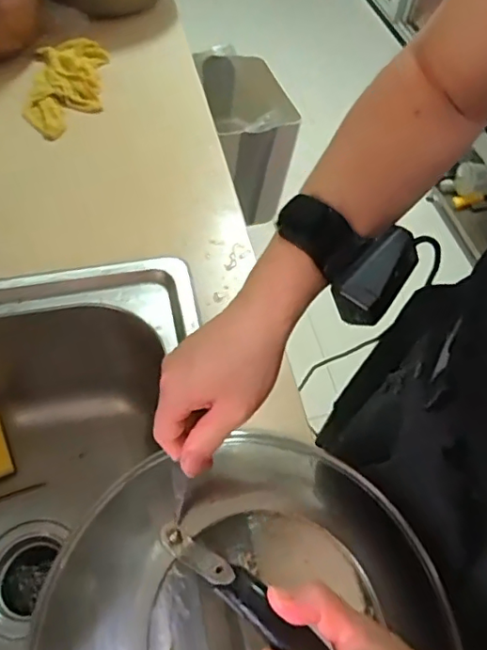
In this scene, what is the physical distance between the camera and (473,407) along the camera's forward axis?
366 mm

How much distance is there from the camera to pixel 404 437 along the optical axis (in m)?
0.43

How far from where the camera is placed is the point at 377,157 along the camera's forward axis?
36.3cm

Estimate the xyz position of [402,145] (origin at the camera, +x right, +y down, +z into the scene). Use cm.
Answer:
(11.0, -12.5, 36.2)

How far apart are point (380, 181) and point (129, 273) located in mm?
303

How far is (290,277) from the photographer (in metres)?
0.36

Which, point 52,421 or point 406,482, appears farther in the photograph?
point 52,421

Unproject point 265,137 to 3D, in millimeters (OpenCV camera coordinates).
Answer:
(35, -294, 818)

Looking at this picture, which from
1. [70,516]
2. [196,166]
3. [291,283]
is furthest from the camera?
[196,166]

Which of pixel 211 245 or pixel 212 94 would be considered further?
pixel 212 94

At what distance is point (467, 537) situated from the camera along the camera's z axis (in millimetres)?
366

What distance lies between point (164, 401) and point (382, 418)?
0.689 ft

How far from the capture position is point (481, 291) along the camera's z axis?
370 millimetres

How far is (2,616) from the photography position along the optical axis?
56.9 centimetres

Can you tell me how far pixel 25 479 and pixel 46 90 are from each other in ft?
1.67

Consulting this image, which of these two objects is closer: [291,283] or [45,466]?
[291,283]

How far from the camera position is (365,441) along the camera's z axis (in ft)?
1.72

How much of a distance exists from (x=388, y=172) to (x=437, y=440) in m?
0.19

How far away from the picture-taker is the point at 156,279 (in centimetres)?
57.4

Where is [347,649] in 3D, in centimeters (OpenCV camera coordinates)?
(5.4, 16.5, 30.1)

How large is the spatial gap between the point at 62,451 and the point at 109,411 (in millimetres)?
71

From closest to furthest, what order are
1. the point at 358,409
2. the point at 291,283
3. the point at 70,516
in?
the point at 291,283 → the point at 358,409 → the point at 70,516

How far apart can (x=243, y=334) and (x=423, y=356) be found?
0.15m
